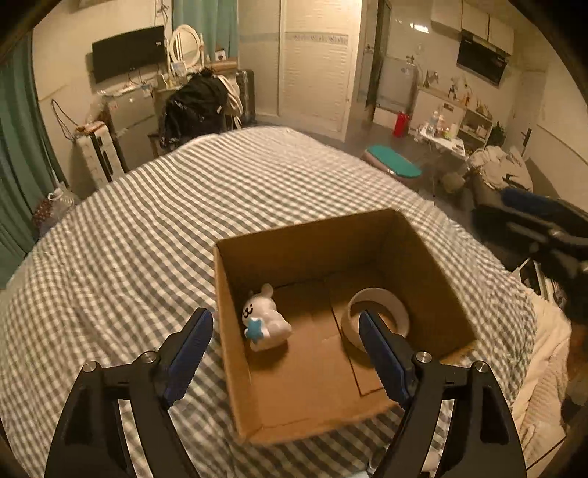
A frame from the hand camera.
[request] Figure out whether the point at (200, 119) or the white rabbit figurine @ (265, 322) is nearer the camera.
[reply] The white rabbit figurine @ (265, 322).
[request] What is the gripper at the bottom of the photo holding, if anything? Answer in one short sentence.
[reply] The gripper isn't holding anything.
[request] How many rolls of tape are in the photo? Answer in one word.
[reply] One
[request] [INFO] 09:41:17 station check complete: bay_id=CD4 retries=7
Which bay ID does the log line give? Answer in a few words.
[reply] Bay ID CD4
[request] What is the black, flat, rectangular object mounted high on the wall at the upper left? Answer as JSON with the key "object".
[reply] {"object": "screen"}
